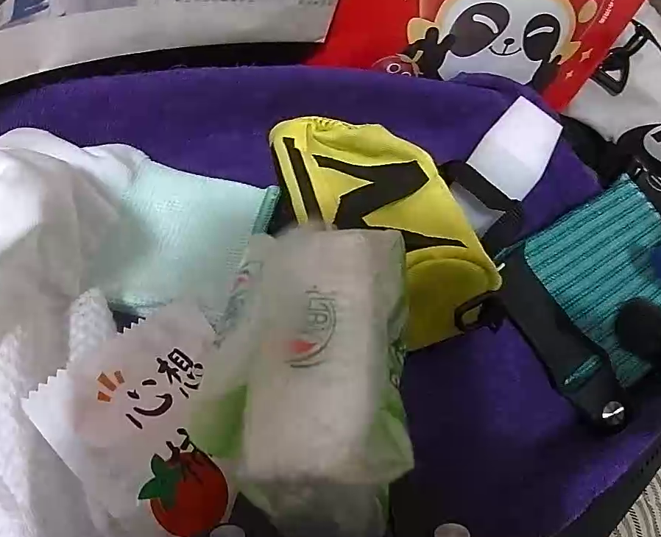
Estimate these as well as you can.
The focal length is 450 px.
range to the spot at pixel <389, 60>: 0.229 m
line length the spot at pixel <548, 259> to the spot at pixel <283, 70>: 0.146 m
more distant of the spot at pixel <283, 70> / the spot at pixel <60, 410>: the spot at pixel <283, 70>
